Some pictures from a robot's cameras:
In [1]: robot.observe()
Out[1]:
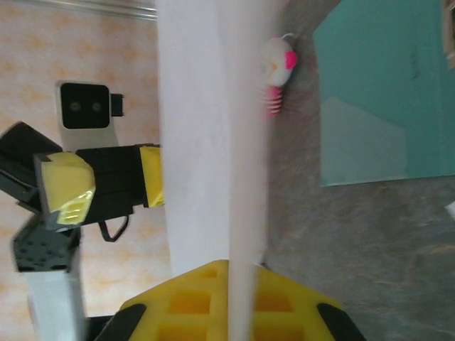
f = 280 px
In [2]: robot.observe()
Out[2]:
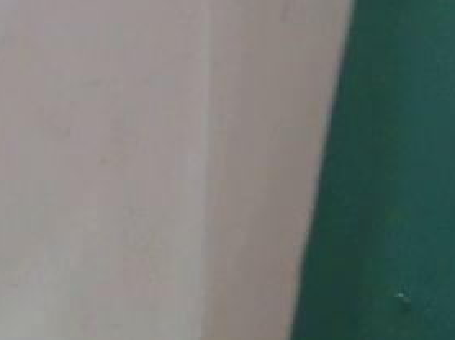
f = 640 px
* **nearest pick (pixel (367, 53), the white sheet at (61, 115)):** pixel (367, 53)
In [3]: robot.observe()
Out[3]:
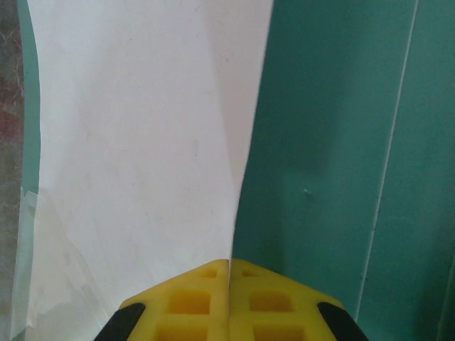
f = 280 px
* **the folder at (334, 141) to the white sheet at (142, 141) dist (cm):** 8.9
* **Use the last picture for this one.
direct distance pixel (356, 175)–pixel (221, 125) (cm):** 5.3
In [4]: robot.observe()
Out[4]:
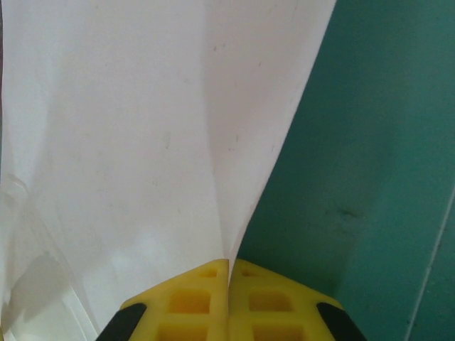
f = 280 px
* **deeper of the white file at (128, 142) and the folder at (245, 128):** white file
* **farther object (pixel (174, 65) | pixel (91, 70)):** pixel (91, 70)
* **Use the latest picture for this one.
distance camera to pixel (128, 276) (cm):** 12.0
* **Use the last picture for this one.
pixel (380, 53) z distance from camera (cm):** 6.9
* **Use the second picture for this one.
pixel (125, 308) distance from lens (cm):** 13.9
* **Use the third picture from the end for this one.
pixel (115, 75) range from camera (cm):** 14.6
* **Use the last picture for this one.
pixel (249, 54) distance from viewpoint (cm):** 8.9
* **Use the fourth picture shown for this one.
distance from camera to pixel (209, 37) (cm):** 9.7
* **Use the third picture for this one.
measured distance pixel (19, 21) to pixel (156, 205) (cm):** 18.4
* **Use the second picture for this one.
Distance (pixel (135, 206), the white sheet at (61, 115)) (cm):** 3.1
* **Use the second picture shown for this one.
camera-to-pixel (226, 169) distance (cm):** 13.1
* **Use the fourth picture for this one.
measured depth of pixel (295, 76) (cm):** 8.1
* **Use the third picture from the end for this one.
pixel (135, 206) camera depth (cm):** 14.1
